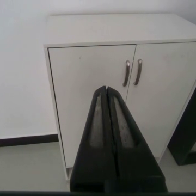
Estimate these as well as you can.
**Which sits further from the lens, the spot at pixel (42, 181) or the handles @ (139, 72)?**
spot at pixel (42, 181)

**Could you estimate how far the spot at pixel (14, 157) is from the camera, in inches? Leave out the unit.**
39.4

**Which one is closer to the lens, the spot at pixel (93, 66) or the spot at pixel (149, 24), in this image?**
spot at pixel (93, 66)

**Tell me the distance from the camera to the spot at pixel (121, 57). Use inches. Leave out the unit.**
19.6

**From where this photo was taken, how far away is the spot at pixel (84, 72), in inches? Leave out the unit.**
19.7

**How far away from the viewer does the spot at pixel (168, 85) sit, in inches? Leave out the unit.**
23.7

